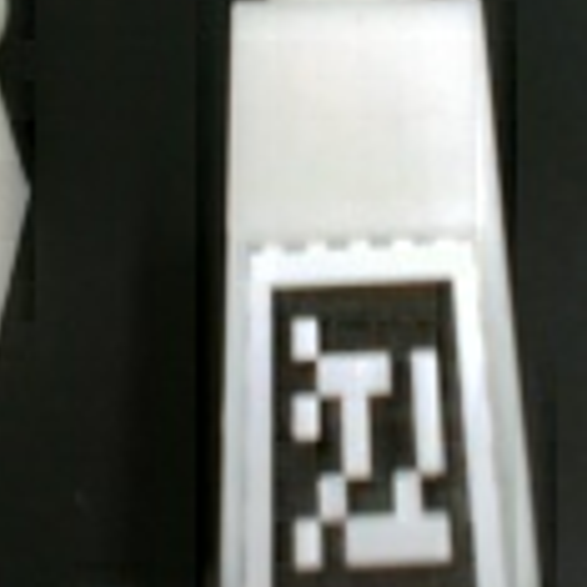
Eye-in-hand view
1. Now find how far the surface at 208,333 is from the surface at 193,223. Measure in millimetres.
around 11 mm
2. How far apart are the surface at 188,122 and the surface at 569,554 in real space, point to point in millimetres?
around 67 mm
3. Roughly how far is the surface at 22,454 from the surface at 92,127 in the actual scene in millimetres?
around 31 mm
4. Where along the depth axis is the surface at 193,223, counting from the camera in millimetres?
around 121 mm
